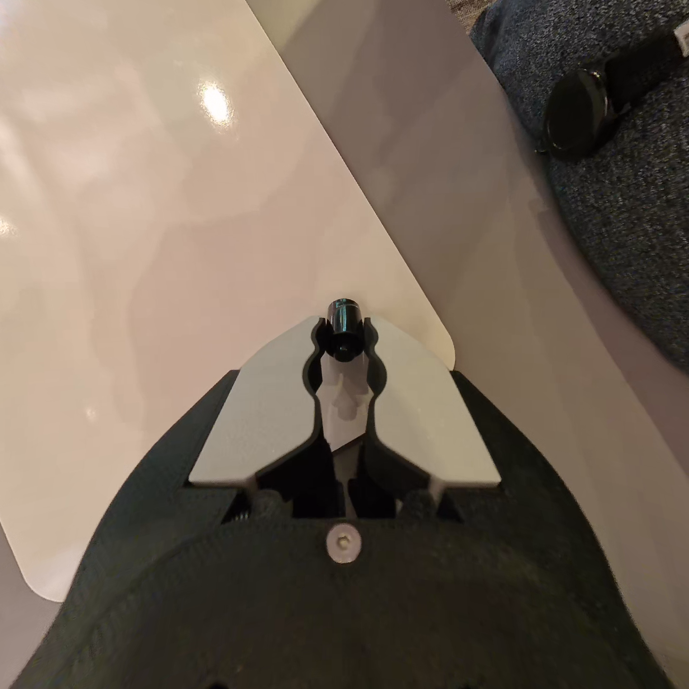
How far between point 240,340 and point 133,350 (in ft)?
0.177

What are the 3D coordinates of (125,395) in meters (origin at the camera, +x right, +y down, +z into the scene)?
(-0.109, 0.026, 0.145)

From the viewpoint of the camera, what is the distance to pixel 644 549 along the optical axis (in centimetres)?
13.9

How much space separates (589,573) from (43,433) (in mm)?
211

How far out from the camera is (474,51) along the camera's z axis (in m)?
0.168

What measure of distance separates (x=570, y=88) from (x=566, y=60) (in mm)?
17

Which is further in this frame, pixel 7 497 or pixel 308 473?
pixel 7 497

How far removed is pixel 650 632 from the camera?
13.5 cm

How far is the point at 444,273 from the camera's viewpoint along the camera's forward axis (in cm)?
15.4

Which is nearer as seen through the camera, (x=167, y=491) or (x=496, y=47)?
(x=167, y=491)

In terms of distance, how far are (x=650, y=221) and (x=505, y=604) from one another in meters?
0.147

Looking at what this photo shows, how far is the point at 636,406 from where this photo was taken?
147 millimetres

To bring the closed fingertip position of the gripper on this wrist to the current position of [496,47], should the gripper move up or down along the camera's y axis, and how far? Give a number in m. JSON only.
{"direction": "up", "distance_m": 0.158}

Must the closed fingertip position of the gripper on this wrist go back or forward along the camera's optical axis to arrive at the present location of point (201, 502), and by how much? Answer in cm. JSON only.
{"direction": "back", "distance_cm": 8.4}

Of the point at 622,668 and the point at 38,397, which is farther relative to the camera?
the point at 38,397

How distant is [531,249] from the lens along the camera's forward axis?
15.6 centimetres

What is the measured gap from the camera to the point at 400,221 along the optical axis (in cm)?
15.7

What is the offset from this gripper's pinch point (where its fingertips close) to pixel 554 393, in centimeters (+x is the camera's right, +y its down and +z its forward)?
(10.7, 3.6, 0.4)

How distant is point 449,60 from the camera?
0.167 metres

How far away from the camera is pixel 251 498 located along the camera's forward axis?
0.205 feet

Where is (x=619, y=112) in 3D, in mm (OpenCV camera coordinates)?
(101, -85, 106)

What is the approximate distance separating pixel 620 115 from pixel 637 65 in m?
0.014

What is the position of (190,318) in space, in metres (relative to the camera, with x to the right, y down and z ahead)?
(-0.079, -0.013, 0.149)

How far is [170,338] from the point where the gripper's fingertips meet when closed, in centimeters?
9.0

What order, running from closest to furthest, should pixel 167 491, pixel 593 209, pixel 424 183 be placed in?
pixel 167 491 < pixel 593 209 < pixel 424 183

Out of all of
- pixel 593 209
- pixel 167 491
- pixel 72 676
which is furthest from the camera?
pixel 593 209

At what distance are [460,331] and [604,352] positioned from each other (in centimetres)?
7.5
